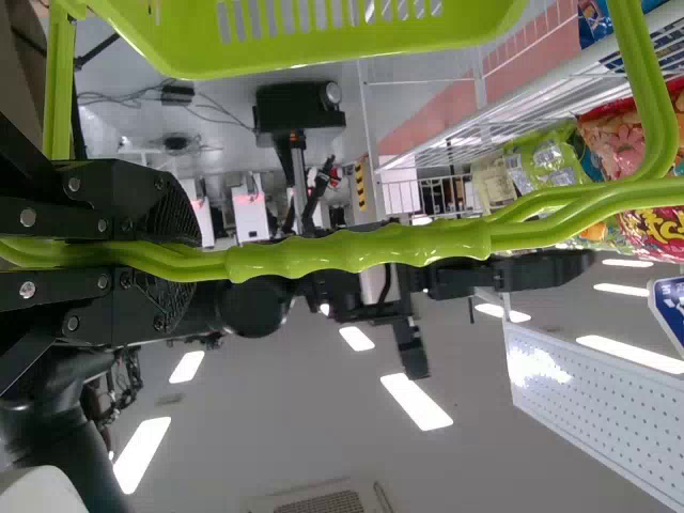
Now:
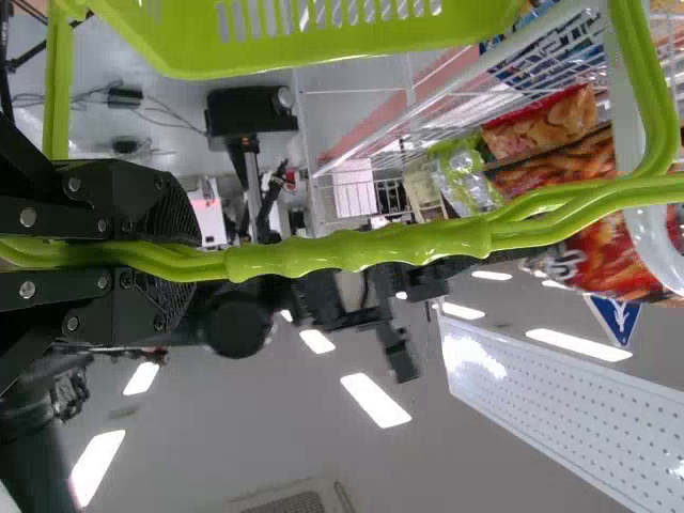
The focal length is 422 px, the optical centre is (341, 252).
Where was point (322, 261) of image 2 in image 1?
moved
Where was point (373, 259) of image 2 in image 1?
moved
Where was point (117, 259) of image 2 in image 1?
on the gripper
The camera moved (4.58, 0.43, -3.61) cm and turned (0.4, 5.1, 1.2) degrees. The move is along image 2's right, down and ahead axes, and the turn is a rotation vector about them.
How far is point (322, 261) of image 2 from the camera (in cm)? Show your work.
Same point in image 1: it moved, so can't triangulate
Depth ≈ 16.2 cm
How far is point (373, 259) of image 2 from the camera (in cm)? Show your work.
Same point in image 1: it moved, so can't triangulate
Depth ≈ 16.0 cm
